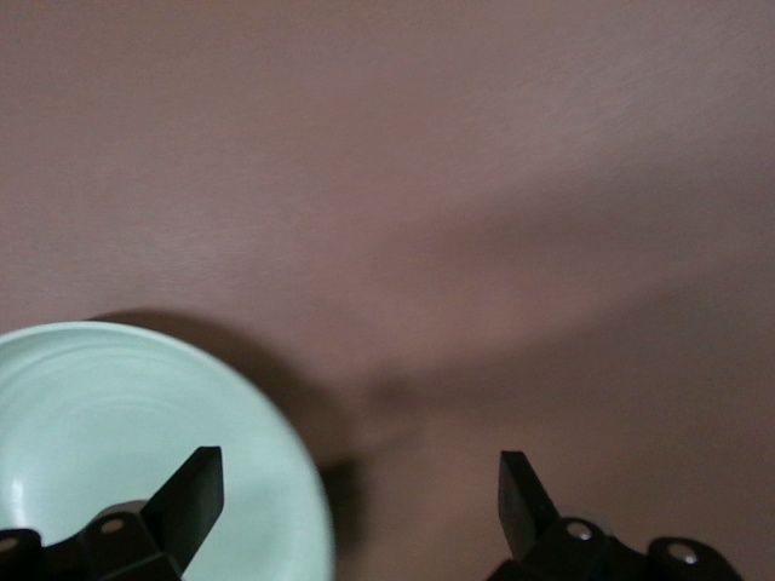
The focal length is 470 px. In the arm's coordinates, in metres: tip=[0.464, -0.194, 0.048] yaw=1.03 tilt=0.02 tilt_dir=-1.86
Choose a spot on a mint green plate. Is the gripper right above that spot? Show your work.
Mint green plate: pixel (109, 404)
Going straight down, the gripper lands at: (371, 417)
Gap right in the image ≈ -0.123 m
Gap up in the image ≈ 0.008 m
Image right, in the arm's axes = (cos(yaw), sin(yaw)) = (cos(1.03), sin(1.03)) = (0.515, 0.857)
Image up, in the arm's axes = (-sin(yaw), cos(yaw)) = (-0.857, 0.515)
Move = gap right · image right + gap up · image up = -0.123 · (0.515, 0.857) + 0.008 · (-0.857, 0.515) = (-0.070, -0.101) m
Target = tip + move = (0.464, -0.194) + (-0.070, -0.101) = (0.394, -0.295) m
Distance to move = √((-0.070)² + (-0.101)²) = 0.123 m
Lined up (within 0.02 m)? 0.123 ≥ 0.02, so no
